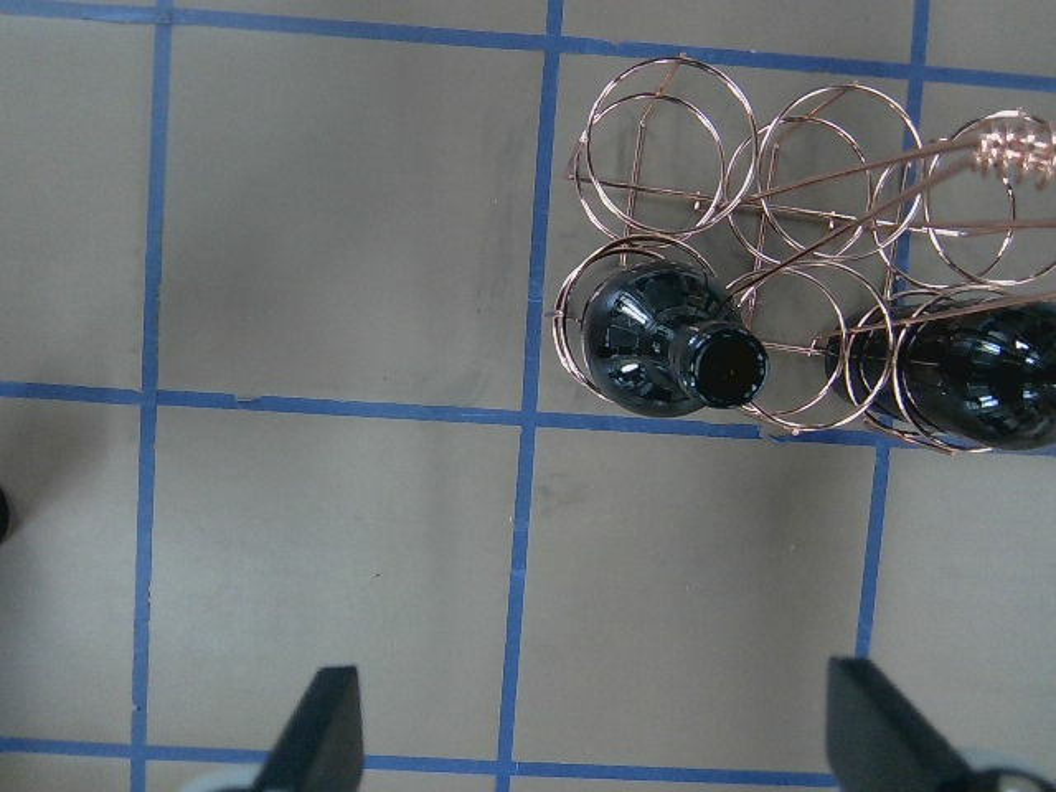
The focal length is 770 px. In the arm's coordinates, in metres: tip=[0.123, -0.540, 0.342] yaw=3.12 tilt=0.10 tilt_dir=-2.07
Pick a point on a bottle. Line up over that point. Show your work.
Bottle: at (672, 353)
Where the gripper would land: (532, 478)
Error right in the image ≈ 0.042 m
Error up in the image ≈ 0.071 m
Image right, in the arm's axes = (cos(yaw), sin(yaw)) = (cos(3.12), sin(3.12)) = (-1.000, 0.022)
Image up, in the arm's axes = (-sin(yaw), cos(yaw)) = (-0.022, -1.000)
Move = error right × image right + error up × image up = 0.042 × (-1.000, 0.022) + 0.071 × (-0.022, -1.000) = (-0.044, -0.070) m
New position = tip + move = (0.123, -0.540) + (-0.044, -0.070) = (0.079, -0.610) m
Distance to move = √((-0.044)² + (-0.070)²) = 0.083 m
Lined up to begin with (within 0.02 m)? 0.083 ≥ 0.02, so no
